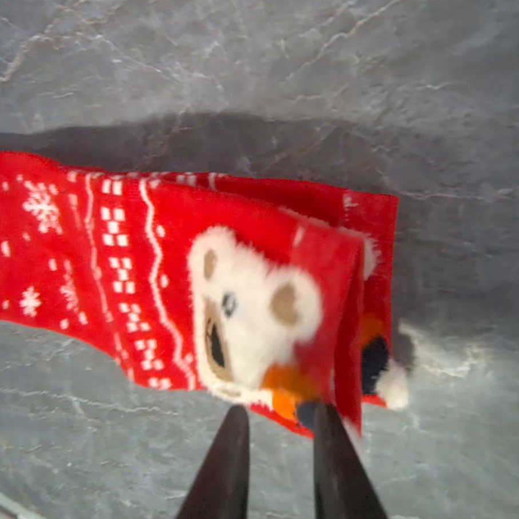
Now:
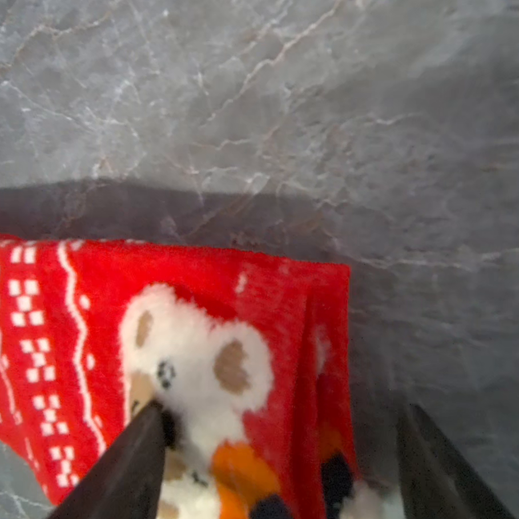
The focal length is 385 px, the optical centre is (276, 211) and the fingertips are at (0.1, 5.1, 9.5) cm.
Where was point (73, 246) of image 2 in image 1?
[152, 184]
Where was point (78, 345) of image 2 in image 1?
[154, 267]
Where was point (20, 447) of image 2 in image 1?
[106, 342]
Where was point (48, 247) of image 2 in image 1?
[132, 182]
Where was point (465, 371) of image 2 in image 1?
[478, 277]
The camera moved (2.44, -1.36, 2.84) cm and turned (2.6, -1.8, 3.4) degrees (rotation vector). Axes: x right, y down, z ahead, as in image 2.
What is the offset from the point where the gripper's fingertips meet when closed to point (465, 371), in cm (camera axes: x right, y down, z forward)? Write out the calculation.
Match in image 1: (478, 277)
Lens distortion: small
Without the rotation = (478, 277) rotated by (-2.6, 1.8, -3.4) degrees = (500, 284)
Shift in y = 284 - 371 = -87 px
Pixels from centre = 284 - 211 = 73 px
Depth = (focal length × move down - pixels from centre × move ahead) / shift = (385 × (-1.36) - 73 × 2.84) / (-87) = (-523.6 - 207.32) / (-87) = -730.92 / (-87) = 8.4 cm
Right of the camera ≈ 4.1 cm
Down from the camera ≈ 3.3 cm
Offset = (right, down, depth) - fingertips = (4.1, 3.3, 8.4) - (0.1, 5.1, 9.5) = (4.0, -1.8, -1.1) cm
If I closed now, would that point be between the fingertips? no
